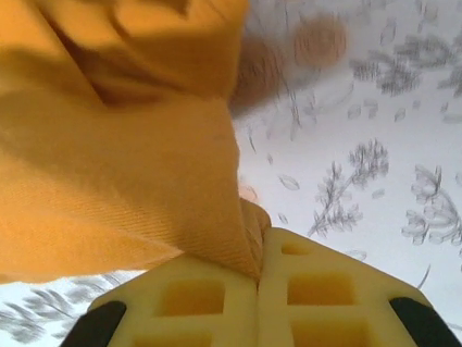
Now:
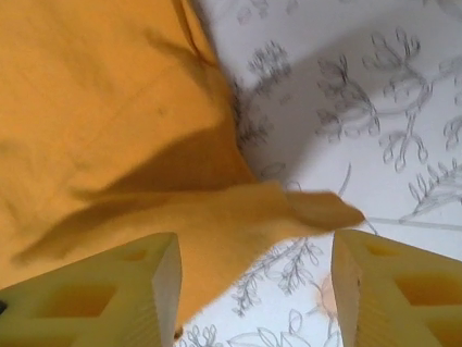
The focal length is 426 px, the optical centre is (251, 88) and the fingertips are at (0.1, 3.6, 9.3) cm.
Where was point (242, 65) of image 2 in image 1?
[344, 155]
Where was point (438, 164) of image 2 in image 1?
out of view
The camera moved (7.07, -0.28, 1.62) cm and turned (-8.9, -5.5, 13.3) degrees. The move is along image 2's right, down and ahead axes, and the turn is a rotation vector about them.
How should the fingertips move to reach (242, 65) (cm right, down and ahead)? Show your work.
Match in image 1: (344, 155)
Lens distortion: small
With the camera's turn undone = (344, 155) rotated by (8.9, 5.5, -13.3) degrees = (392, 61)
Parallax in x = 392 - 242 = 150 px
Pixels from centre = 392 - 251 = 141 px
Depth = (focal length × move right - pixels from centre × move ahead) / parallax = (426 × 7.07 - 141 × 1.62) / 150 = (3011.82 - 228.42) / 150 = 2783.4 / 150 = 18.6 cm
Right of the camera = (x - centre x) × depth / focal length = (242 - 251) × 18.6 / 426 = -0.4 cm
Down from the camera = (y - centre y) × depth / focal length = (65 - 88) × 18.6 / 426 = -1.0 cm
From the fingertips = (right, down, depth) - fingertips = (-0.4, -1.0, 18.6) - (0.1, 3.6, 9.3) = (-0.5, -4.6, 9.3) cm
Between the fingers? no
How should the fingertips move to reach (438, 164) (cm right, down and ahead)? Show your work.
Match in image 1: out of view, so can't triangulate
Depth ≈ 16.0 cm
Right of the camera = (x - centre x) × depth / focal length = (438 - 251) × 16.0 / 426 = 7.0 cm
Down from the camera = (y - centre y) × depth / focal length = (164 - 88) × 16.0 / 426 = 2.9 cm
From the fingertips = (right, down, depth) - fingertips = (7.0, 2.9, 16.0) - (0.1, 3.6, 9.3) = (6.9, -0.7, 6.7) cm
Between the fingers? no
